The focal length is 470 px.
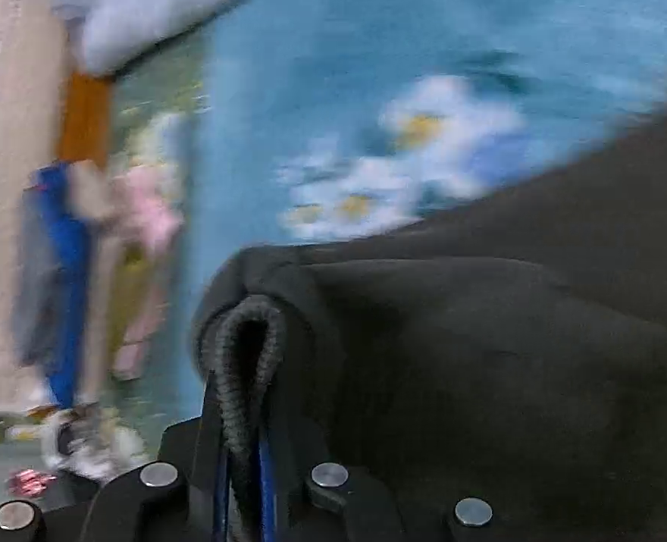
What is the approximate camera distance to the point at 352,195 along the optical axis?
1.046ft

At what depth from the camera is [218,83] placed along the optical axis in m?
0.476

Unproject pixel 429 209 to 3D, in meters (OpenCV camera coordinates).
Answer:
(0.057, -0.035, 0.267)

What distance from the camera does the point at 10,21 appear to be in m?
0.703

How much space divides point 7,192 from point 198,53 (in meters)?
0.589

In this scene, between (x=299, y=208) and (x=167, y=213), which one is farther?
(x=167, y=213)

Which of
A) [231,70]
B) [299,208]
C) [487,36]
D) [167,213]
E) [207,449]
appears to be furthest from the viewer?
[167,213]

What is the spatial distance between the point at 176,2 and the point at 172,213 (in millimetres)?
280

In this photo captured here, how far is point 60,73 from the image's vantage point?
80.1 cm

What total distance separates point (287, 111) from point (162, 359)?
38.1 centimetres

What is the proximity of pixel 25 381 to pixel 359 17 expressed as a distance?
3.311 feet

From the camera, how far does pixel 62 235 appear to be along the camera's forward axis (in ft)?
1.580

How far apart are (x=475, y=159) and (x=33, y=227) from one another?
546 millimetres

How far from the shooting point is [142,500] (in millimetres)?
62

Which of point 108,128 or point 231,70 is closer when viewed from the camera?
point 231,70

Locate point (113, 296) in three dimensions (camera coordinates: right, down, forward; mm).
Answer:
(-293, 37, 573)

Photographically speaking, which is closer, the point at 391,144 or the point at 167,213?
the point at 391,144

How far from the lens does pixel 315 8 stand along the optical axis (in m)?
0.341

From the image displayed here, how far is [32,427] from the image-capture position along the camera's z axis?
2.932ft

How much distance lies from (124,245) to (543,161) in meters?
0.517

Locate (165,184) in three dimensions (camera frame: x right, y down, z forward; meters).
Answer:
(-0.226, -0.118, 0.595)

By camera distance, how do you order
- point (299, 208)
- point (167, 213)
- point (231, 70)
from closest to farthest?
1. point (299, 208)
2. point (231, 70)
3. point (167, 213)

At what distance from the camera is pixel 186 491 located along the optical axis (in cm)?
6.9
